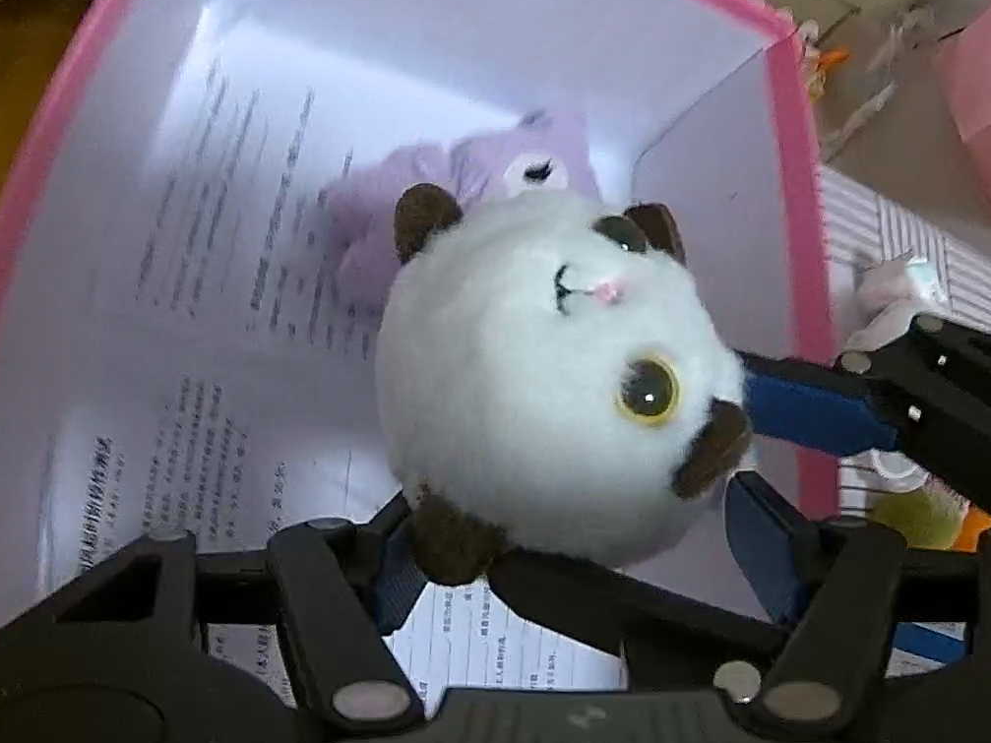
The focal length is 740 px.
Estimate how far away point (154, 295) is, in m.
0.21
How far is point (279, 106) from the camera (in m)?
0.25
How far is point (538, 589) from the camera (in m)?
0.11
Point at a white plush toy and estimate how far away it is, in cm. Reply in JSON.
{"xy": [560, 387], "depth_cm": 10.8}
